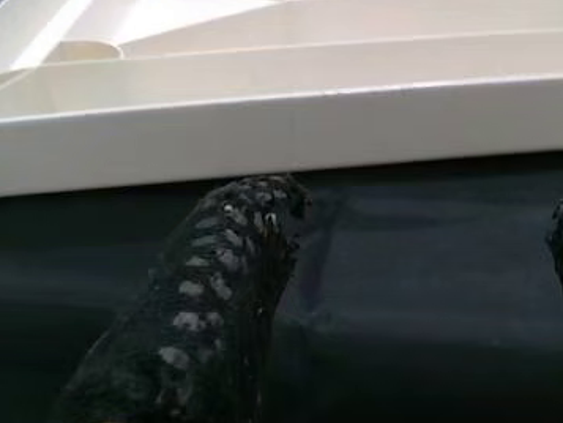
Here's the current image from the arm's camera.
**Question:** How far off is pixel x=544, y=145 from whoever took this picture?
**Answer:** Somewhere near 0.219 metres.

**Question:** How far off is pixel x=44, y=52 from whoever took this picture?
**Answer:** Somewhere near 0.343 metres.

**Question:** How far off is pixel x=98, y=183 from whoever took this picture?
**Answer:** Somewhere near 0.231 metres.

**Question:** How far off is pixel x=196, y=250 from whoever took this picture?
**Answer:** Somewhere near 0.077 metres.

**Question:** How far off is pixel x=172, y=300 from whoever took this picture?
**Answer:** Somewhere near 0.069 metres.

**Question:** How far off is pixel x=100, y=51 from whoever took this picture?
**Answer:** Somewhere near 0.270 metres.

